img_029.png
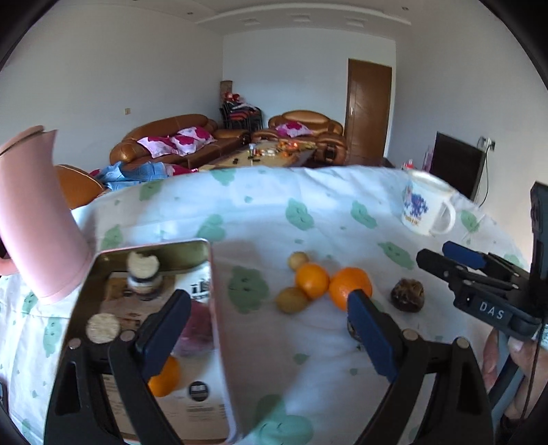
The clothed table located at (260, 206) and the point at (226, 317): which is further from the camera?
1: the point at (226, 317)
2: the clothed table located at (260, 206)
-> 2
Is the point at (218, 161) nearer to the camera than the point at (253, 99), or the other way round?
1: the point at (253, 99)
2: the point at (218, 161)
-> 2
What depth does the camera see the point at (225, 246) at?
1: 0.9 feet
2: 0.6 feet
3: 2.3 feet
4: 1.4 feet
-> 1
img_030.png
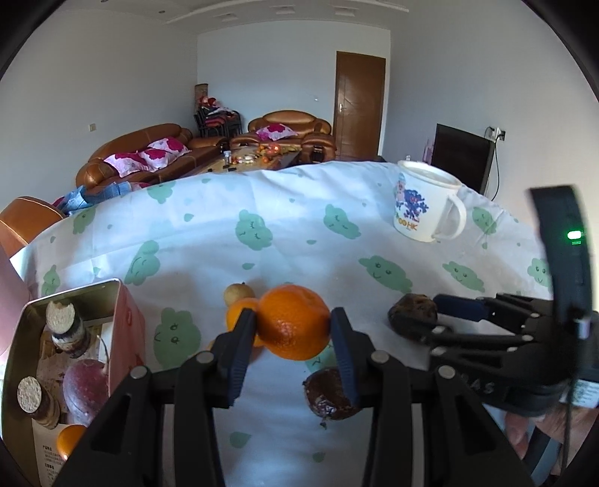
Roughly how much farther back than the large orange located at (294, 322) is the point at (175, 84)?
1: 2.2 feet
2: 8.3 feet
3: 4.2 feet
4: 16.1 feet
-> 2
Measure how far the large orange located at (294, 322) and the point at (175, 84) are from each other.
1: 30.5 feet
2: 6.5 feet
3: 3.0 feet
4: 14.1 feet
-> 4
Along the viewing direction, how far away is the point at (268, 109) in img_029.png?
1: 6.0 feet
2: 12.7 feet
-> 2
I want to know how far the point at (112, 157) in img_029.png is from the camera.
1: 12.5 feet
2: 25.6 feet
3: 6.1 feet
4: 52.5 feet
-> 3
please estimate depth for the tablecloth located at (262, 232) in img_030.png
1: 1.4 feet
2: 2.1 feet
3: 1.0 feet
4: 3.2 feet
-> 3
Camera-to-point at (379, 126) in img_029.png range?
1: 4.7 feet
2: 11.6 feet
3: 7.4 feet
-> 2
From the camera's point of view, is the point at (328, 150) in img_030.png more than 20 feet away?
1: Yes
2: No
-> 2
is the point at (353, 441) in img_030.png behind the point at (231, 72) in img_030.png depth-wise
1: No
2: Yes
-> 1
